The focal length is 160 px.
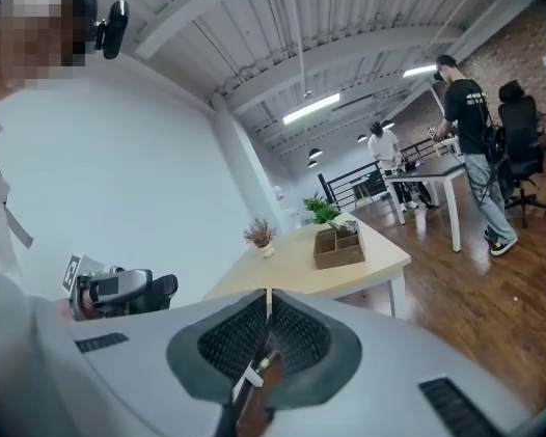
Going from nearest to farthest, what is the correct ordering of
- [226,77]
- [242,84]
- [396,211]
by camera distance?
[226,77] → [242,84] → [396,211]

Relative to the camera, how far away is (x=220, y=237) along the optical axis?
4.175 feet

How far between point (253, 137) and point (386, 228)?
139.39 inches

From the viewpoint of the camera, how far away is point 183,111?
1365 mm

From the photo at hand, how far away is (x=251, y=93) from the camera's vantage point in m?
1.902

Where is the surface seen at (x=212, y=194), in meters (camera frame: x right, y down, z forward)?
(-0.565, -0.220, 1.387)

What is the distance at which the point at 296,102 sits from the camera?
9.872ft

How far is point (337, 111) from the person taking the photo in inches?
142.09

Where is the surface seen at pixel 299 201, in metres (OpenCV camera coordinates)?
(0.867, -0.541, 5.063)

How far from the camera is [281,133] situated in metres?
3.799

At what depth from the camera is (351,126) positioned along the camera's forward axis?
456.7cm

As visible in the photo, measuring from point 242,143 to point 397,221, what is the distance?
102.52 inches

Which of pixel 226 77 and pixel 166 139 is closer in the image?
pixel 166 139

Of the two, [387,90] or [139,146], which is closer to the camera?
[139,146]

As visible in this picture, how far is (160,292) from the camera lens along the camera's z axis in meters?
0.162

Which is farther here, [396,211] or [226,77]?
[396,211]

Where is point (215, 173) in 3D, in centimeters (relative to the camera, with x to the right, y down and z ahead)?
(-61.2, -47.3, 156.5)

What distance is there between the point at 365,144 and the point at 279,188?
13.319ft

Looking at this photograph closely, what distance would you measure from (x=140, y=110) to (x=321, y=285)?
161.6cm

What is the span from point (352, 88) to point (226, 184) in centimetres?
407.8

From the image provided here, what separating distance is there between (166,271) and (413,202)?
3.389 m

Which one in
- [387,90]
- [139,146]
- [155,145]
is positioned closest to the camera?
[139,146]

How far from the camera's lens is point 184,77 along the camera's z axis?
132.3 cm
